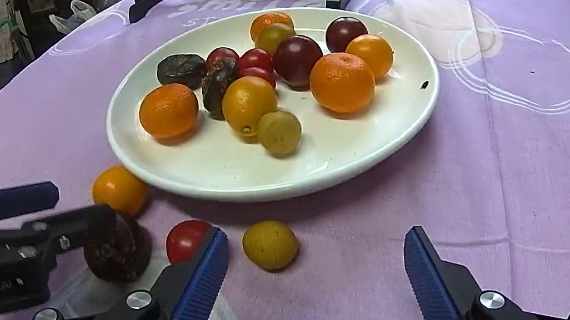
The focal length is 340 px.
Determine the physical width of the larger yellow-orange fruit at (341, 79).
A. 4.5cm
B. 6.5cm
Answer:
A. 4.5cm
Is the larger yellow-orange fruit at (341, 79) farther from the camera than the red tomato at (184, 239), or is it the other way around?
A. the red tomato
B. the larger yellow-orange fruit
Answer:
B. the larger yellow-orange fruit
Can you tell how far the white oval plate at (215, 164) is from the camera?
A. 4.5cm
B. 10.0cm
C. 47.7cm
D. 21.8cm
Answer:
D. 21.8cm
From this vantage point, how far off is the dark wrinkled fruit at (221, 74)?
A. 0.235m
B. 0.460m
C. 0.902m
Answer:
A. 0.235m
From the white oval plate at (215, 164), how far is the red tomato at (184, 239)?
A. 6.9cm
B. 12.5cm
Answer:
A. 6.9cm
